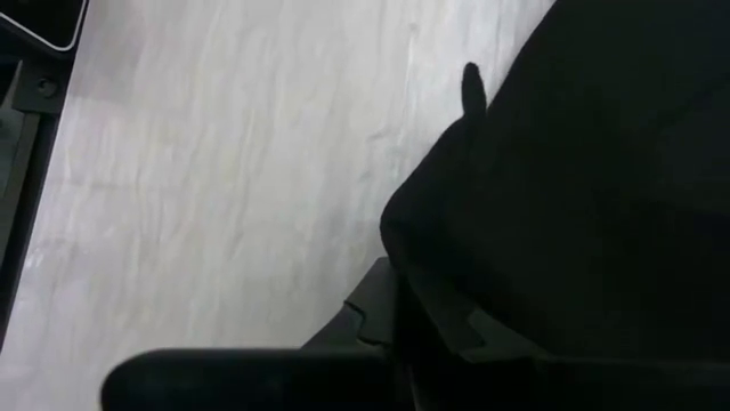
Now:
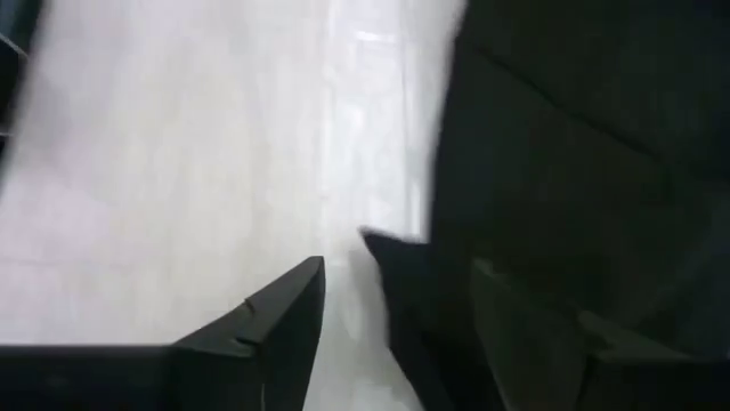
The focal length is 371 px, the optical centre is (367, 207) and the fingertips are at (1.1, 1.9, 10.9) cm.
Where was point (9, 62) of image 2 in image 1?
out of view
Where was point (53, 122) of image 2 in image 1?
[118, 42]
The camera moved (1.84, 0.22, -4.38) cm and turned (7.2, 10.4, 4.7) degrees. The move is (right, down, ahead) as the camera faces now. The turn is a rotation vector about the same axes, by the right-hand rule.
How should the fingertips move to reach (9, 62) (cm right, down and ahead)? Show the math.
Match in image 1: out of view, so can't triangulate
Depth by eye: about 17.2 cm
Right of the camera: about -16.8 cm
Down from the camera: about -6.8 cm
Offset = (right, down, depth) - fingertips = (-16.8, -6.8, 17.2) - (1.1, 1.9, 10.9) = (-17.9, -8.7, 6.3) cm
Between the fingers? no
